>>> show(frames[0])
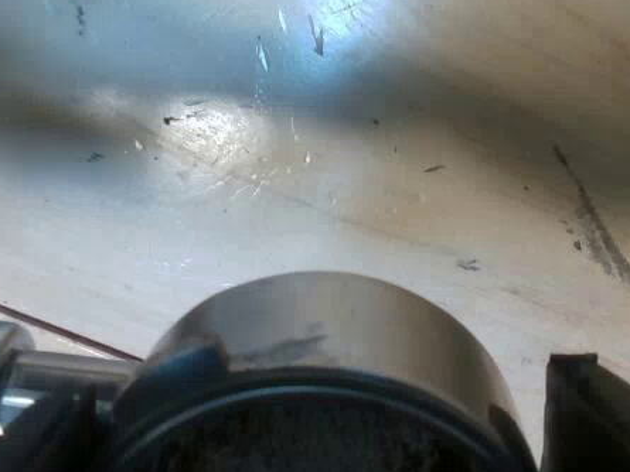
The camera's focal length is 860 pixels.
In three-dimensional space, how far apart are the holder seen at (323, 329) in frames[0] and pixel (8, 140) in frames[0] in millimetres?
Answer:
I get 195 mm.
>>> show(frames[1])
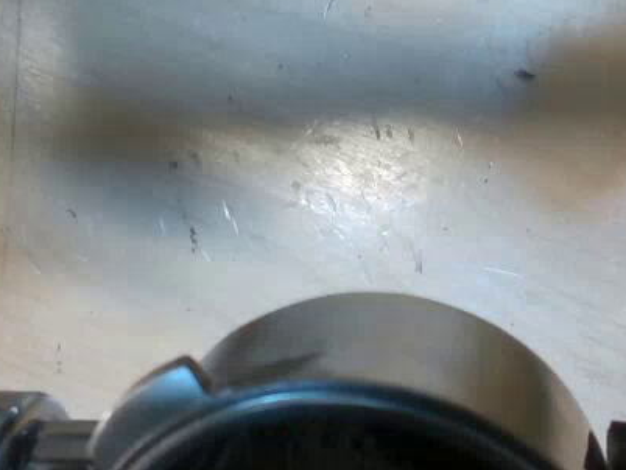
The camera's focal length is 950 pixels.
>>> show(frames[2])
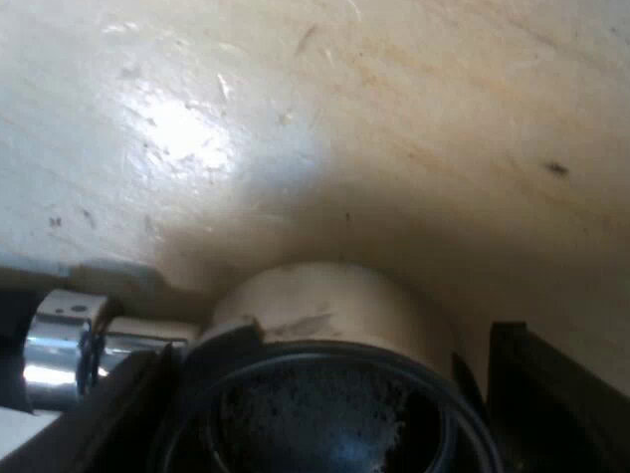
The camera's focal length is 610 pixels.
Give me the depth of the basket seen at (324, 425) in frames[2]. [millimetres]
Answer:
Its depth is about 116 mm.
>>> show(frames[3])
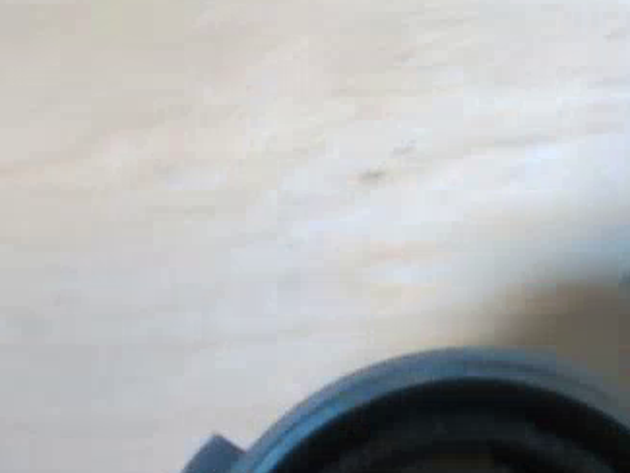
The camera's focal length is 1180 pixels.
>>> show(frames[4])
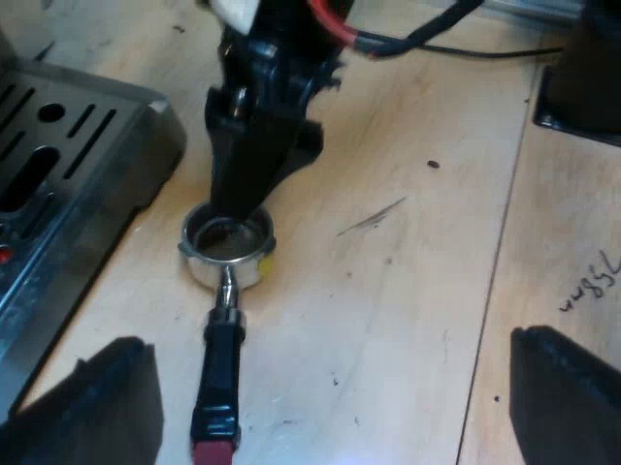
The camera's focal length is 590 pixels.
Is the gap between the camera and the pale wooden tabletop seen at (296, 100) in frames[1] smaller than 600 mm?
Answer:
yes
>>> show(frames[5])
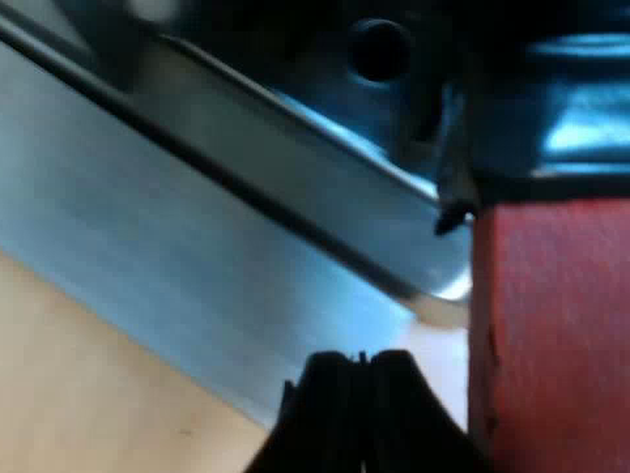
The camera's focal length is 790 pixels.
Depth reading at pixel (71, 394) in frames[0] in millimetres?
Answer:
That's 95 mm.
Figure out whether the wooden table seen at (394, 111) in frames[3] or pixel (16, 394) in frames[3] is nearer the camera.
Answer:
The wooden table seen at (394, 111) in frames[3], I think.
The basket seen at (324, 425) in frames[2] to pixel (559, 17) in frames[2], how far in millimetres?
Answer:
The distance is about 85 mm.
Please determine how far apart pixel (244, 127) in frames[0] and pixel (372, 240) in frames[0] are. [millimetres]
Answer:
Somewhere around 51 mm.
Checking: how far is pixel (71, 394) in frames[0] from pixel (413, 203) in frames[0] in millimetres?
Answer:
Roughly 168 mm in a straight line.
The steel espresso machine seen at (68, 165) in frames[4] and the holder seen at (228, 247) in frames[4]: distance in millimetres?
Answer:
Close to 115 mm.
